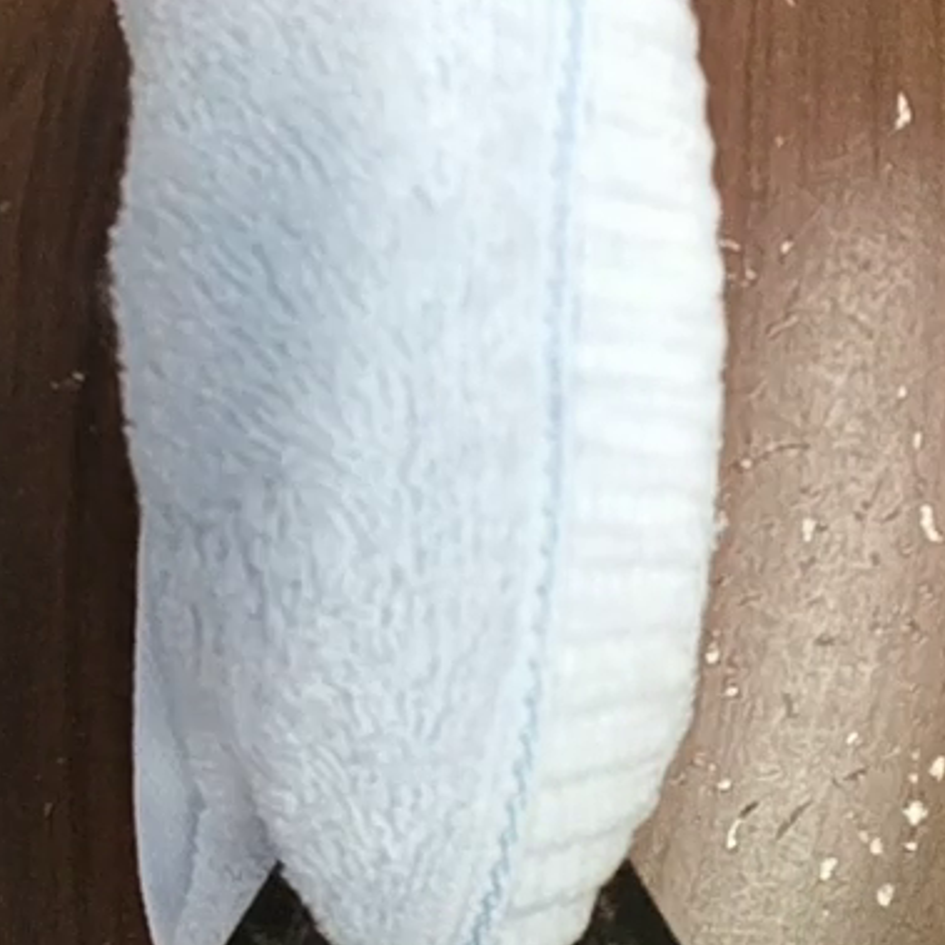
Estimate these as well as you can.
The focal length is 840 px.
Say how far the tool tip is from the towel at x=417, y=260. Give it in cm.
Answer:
Something like 7.2 cm.
